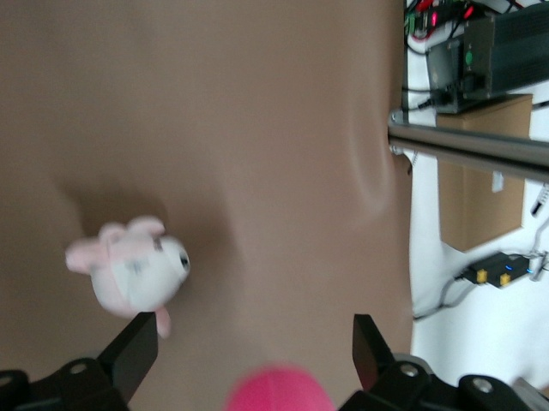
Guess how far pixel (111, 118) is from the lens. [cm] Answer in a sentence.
From the lens, pixel (111, 118) is about 45.6 cm away.
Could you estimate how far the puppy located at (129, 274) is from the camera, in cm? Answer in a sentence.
The camera sees the puppy located at (129, 274) at a depth of 39.4 cm.
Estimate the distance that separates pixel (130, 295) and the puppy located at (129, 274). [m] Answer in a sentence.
The estimated distance from the puppy located at (129, 274) to pixel (130, 295) is 0.027 m.
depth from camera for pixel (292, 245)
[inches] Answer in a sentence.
Pixel (292, 245) has a depth from the camera of 24.8 in.
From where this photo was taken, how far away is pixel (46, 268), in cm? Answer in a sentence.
The range from the camera to pixel (46, 268) is 50.3 cm.
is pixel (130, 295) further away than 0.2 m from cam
yes
